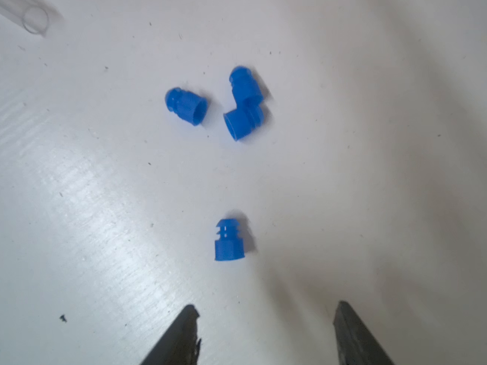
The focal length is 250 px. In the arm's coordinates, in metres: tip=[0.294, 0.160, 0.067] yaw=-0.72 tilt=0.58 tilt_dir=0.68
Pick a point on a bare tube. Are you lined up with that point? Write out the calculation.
Bare tube: pixel (22, 8)
Spot straight below the gripper: (251, 276)
Offset right in the picture ≈ -0.144 m
Offset up in the picture ≈ 0.152 m
Picture right, in the arm's axes = (cos(yaw), sin(yaw)) = (cos(-0.72), sin(-0.72)) = (0.752, -0.659)
Picture up, in the arm's axes = (-sin(yaw), cos(yaw)) = (0.659, 0.752)
Move = offset right * picture right + offset up * picture up = -0.144 * (0.752, -0.659) + 0.152 * (0.659, 0.752) = (-0.008, 0.209) m
New position = tip + move = (0.294, 0.160) + (-0.008, 0.209) = (0.286, 0.369) m
Length of the move = sqrt((-0.008)^2 + 0.209^2) = 0.209 m
Lined up (within 0.02 m)? 0.209 >= 0.02, so no
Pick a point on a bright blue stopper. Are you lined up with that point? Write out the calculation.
Bright blue stopper: pixel (228, 246)
Spot straight below the gripper: (251, 276)
Offset right in the picture ≈ -0.014 m
Offset up in the picture ≈ 0.019 m
Picture right, in the arm's axes = (cos(yaw), sin(yaw)) = (cos(-0.72), sin(-0.72)) = (0.752, -0.659)
Picture up, in the arm's axes = (-sin(yaw), cos(yaw)) = (0.659, 0.752)
Move = offset right * picture right + offset up * picture up = -0.014 * (0.752, -0.659) + 0.019 * (0.659, 0.752) = (0.002, 0.024) m
New position = tip + move = (0.294, 0.160) + (0.002, 0.024) = (0.296, 0.184) m
Length of the move = sqrt(0.002^2 + 0.024^2) = 0.024 m
Lined up (within 0.02 m)? 0.024 >= 0.02, so no
